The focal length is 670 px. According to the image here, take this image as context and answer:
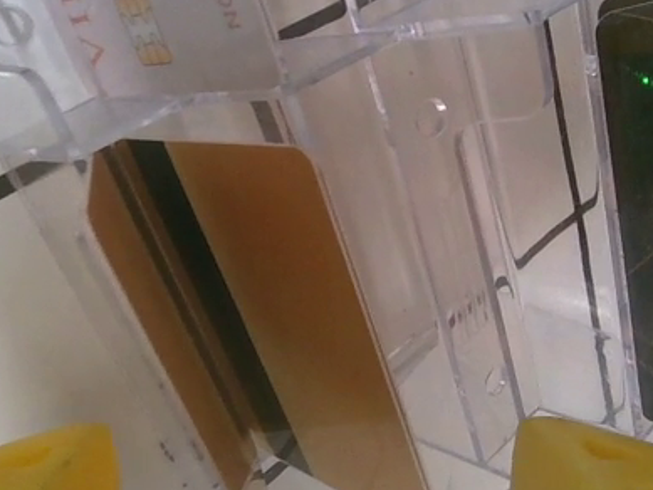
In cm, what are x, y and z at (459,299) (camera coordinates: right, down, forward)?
(4.0, 1.6, 20.3)

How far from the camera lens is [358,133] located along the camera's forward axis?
16.3cm

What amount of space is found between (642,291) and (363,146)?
72 mm

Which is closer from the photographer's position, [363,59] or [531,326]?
[363,59]

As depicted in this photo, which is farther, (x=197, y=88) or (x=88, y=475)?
(x=197, y=88)

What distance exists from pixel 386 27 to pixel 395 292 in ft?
0.232

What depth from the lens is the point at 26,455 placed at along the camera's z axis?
80 millimetres

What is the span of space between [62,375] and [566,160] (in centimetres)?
16.8

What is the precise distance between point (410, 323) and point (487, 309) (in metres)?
0.034

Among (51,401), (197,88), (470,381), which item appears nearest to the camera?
(197,88)

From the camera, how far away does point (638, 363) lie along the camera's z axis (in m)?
0.132

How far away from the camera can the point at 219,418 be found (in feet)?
0.523

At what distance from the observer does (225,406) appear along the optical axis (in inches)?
6.29

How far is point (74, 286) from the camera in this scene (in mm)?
131

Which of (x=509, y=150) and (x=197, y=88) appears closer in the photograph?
(x=197, y=88)

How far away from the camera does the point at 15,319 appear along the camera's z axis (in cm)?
12.5

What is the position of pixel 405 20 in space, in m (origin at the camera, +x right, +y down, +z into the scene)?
(0.020, -0.056, 0.164)

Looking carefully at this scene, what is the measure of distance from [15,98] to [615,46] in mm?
101

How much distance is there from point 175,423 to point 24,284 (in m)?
0.049

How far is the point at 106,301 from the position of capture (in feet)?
0.445

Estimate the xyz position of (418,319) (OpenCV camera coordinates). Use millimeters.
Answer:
(26, 21, 194)

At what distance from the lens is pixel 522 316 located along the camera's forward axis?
0.741 ft

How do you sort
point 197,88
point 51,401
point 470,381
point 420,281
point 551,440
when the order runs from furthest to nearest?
point 470,381
point 420,281
point 51,401
point 197,88
point 551,440
